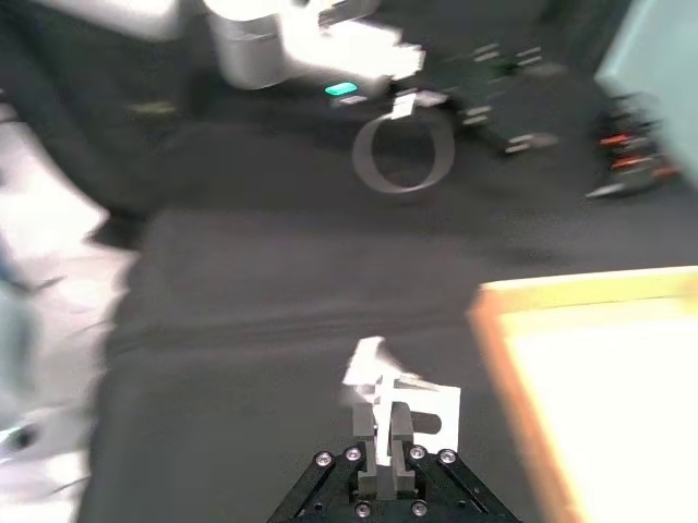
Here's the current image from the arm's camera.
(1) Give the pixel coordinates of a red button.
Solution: I can't find the red button in this picture.
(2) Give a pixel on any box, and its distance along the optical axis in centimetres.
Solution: column 512, row 365, 29.3 cm
